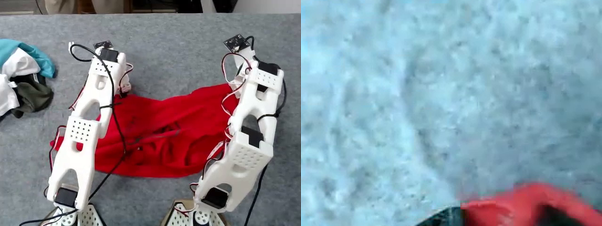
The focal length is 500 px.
> how far away is pixel (353,7) from the camera in this shot
a) 3 cm
b) 12 cm
c) 25 cm
d) 6 cm
b
> What distance separates pixel (344,75) from the camera?
a) 12 cm
b) 8 cm
c) 6 cm
d) 18 cm
a
> What distance is pixel (546,51) from the camera at?
a) 6 cm
b) 3 cm
c) 12 cm
c
> How far does pixel (404,64) lie from the point of view of this shot?
a) 19 cm
b) 12 cm
c) 8 cm
b
> What distance is pixel (573,167) from the camera at?
a) 12 cm
b) 8 cm
a
> Is pixel (304,165) at less than 10 cm from the camera?
a) Yes
b) No
b
